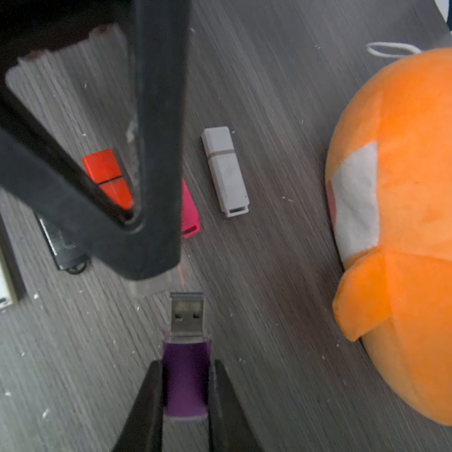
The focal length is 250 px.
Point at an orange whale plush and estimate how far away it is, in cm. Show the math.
Pixel: (444, 171)
Opposite edges: (444, 49), (444, 424)
Apparent span = 424 - 49 = 375 px
True span ≈ 18.2 cm
Distance = focal length * true span / apparent span = 250 * 18.2 / 375 = 12.1 cm
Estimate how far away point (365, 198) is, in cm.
13.2
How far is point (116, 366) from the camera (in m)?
0.129
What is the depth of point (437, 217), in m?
0.116
